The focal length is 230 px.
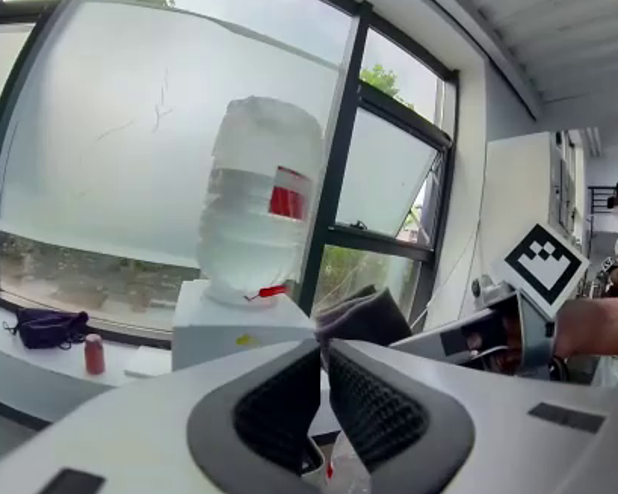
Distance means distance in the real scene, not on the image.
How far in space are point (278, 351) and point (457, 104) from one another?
2068 mm

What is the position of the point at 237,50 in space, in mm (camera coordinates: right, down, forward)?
(-382, -998, 914)

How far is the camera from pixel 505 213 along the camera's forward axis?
1065mm

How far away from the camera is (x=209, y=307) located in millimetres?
486

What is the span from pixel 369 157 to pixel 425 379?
1.363 meters

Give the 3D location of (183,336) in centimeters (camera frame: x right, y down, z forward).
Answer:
(-23.7, 17.1, 39.7)

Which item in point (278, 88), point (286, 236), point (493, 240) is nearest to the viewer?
point (286, 236)

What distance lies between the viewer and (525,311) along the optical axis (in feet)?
0.440

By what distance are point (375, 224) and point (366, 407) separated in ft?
4.435

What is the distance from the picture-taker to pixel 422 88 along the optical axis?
1402 millimetres

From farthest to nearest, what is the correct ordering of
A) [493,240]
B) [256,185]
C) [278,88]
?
[493,240] > [278,88] > [256,185]

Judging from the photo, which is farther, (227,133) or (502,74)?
(502,74)

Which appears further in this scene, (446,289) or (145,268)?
(446,289)

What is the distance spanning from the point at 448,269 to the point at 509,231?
47.4 cm

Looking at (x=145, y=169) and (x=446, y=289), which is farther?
(x=446, y=289)

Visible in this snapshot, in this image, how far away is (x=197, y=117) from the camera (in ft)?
3.021

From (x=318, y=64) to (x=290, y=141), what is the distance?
3.298 ft

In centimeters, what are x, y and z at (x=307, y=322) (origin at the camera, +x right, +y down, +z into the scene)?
(-0.5, 18.2, 54.3)

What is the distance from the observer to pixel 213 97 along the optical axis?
0.928 m

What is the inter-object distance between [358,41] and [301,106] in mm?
586

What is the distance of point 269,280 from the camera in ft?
1.709

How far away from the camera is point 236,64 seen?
0.927 metres

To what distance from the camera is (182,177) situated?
0.948 m
